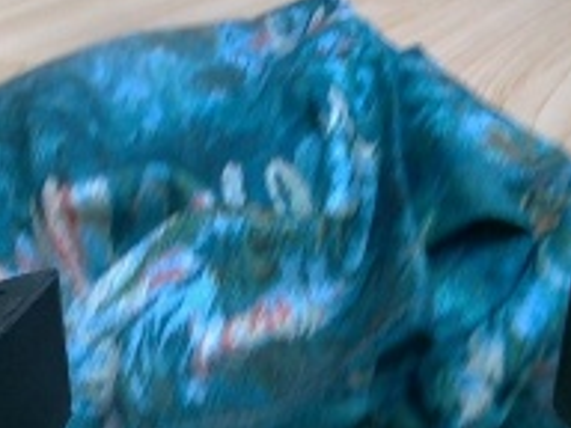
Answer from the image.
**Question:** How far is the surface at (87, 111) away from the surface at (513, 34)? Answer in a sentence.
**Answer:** The surface at (513, 34) lies at a distance from the surface at (87, 111) of about 0.25 m.

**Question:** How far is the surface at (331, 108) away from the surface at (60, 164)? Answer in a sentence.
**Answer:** The surface at (60, 164) lies at a distance from the surface at (331, 108) of about 0.08 m.

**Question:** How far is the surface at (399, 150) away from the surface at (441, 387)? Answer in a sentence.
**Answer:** The surface at (441, 387) lies at a distance from the surface at (399, 150) of about 0.06 m.

